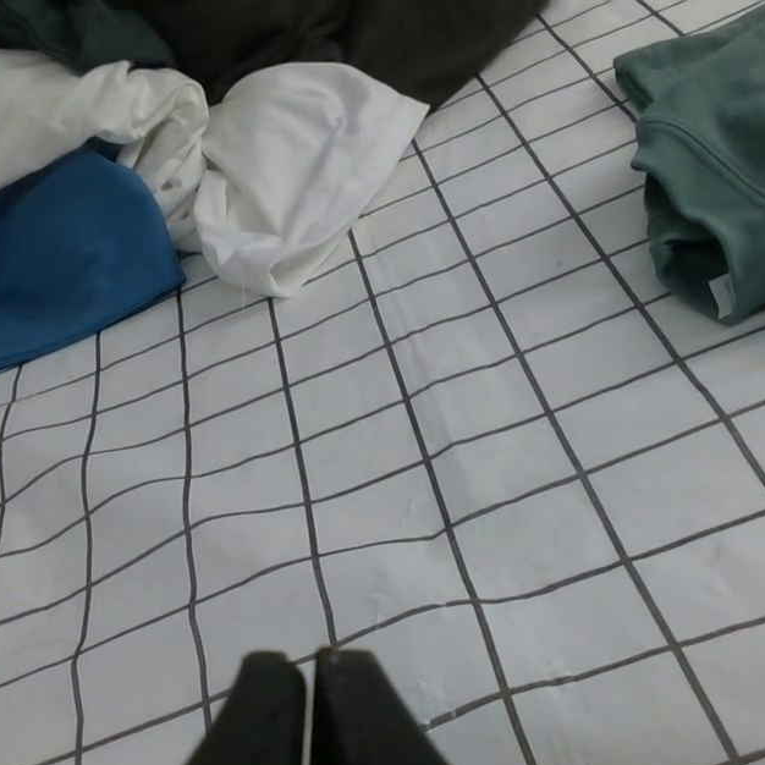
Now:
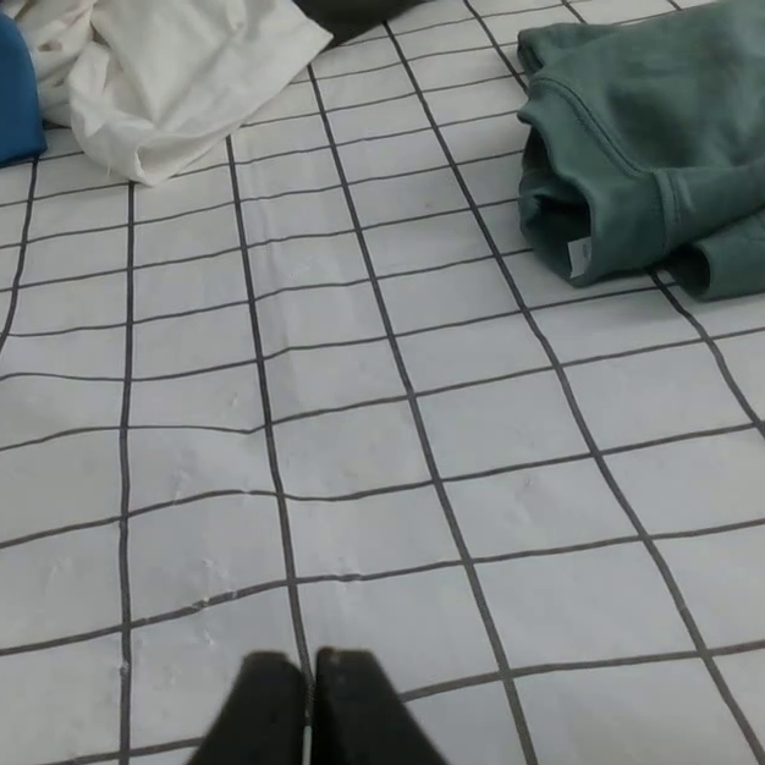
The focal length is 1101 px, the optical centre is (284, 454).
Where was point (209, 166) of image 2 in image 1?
[338, 265]
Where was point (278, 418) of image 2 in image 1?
[456, 519]
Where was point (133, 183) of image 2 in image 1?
[271, 298]
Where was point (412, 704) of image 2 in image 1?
out of view
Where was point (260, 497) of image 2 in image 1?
[457, 608]
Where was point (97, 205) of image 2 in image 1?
[242, 327]
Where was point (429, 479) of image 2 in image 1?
[618, 560]
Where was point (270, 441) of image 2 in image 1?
[454, 545]
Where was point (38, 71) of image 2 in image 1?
[164, 210]
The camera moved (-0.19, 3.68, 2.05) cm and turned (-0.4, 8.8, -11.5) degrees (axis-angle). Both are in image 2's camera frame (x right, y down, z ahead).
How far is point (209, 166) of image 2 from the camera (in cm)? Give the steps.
In image 1: (338, 265)
Lens distortion: small
Corrected for the turn = (338, 265) rotated by (0.4, -8.8, 11.5) degrees = (207, 254)
Parallax in y = 254 − 166 = 88 px
Pixels from centre = 254 − 454 = -200 px
Depth = (focal length × move down − pixels from centre × move ahead) ÷ parallax = (1101 × 3.68 − (-200) × 2.05) ÷ 88 = (4051.68 − (-410)) ÷ 88 = 4461.68 ÷ 88 = 50.7 cm
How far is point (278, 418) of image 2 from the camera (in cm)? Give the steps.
In image 1: (456, 519)
Lens distortion: small
Corrected for the turn = (456, 519) rotated by (0.4, -8.8, 11.5) degrees = (271, 526)
Parallax in y = 526 − 418 = 108 px
Pixels from centre = 526 − 454 = 72 px
Depth = (focal length × move down − pixels from centre × move ahead) ÷ parallax = (1101 × 3.68 − 72 × 2.05) ÷ 108 = (4051.68 − 147.6) ÷ 108 = 3904.08 ÷ 108 = 36.1 cm
